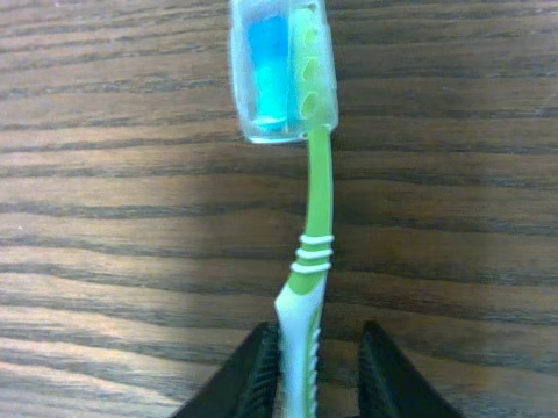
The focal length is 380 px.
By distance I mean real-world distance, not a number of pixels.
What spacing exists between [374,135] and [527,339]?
0.065m

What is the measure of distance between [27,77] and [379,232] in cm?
12.3

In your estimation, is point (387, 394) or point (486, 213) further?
point (486, 213)

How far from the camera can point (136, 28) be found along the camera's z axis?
0.120 meters

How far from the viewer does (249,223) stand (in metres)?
0.108

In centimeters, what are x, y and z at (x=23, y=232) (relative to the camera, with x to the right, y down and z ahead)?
(-8.1, 0.8, 12.7)

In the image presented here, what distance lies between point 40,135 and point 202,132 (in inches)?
2.21

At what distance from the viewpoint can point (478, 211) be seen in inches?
3.64

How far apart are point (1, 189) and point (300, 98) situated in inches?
4.10

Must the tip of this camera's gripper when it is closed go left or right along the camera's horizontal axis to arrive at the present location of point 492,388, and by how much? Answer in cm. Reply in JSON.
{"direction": "right", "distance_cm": 4.7}

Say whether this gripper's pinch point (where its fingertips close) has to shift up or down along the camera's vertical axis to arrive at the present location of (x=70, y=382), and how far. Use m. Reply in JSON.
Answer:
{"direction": "down", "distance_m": 0.020}

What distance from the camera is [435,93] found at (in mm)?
96

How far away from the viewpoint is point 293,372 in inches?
3.78

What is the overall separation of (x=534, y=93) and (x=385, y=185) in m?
0.044

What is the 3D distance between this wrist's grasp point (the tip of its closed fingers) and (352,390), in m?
0.020

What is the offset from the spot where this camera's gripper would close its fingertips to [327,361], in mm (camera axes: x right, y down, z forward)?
(6, 7, 6)

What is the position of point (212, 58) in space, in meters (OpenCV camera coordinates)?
(-0.019, -0.044, 0.113)

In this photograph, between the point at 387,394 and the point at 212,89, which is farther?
the point at 212,89

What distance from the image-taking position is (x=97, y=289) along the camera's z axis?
120 millimetres

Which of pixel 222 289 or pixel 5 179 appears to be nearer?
pixel 222 289

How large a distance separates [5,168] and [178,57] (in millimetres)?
69

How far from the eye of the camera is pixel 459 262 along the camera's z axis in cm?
9.3

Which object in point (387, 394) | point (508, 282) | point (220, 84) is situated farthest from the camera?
point (220, 84)

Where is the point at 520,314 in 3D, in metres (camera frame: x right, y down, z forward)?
(0.060, 0.026, 0.089)

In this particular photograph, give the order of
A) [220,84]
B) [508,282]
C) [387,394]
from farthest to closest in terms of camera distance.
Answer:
[220,84] > [508,282] > [387,394]

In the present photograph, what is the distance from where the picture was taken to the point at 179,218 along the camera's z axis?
0.373ft

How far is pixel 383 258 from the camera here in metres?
0.098
